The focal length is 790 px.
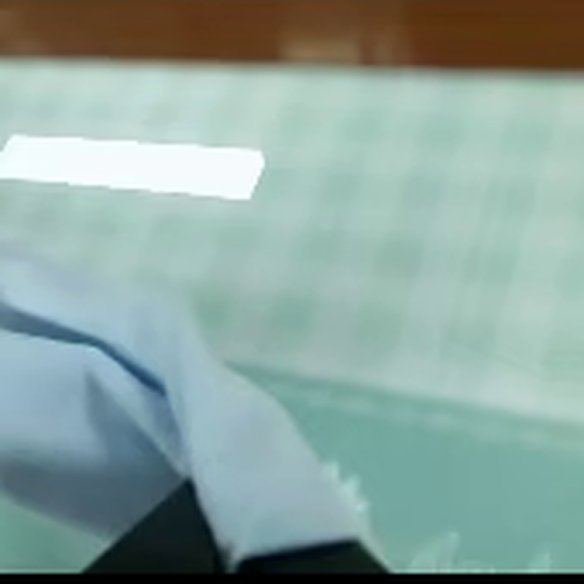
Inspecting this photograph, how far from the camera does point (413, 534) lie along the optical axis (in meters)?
0.587

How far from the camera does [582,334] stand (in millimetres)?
647

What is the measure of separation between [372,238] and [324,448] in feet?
0.690

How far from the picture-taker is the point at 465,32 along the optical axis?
84.4 centimetres

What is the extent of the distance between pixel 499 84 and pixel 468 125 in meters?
0.054

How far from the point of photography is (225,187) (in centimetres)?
80.6

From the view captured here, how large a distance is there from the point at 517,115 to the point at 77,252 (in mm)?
452

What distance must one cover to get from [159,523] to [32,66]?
94.7 centimetres

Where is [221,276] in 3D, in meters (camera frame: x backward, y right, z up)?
(-0.755, -0.068, 0.015)

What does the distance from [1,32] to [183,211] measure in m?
0.439

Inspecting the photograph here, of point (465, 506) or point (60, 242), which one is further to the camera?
point (60, 242)

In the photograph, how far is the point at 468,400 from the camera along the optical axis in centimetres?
63.6

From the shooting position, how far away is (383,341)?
681mm

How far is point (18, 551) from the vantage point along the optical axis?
0.636 m

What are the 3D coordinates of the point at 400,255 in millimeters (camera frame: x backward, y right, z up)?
(-726, 97, 32)

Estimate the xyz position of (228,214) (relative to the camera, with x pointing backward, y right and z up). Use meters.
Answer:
(-0.796, -0.064, 0.078)

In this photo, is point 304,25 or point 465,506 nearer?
point 465,506

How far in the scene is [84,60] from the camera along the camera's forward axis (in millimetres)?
963

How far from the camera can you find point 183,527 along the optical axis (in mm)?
146

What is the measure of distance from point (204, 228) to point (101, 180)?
0.140 m

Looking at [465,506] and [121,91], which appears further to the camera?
[121,91]
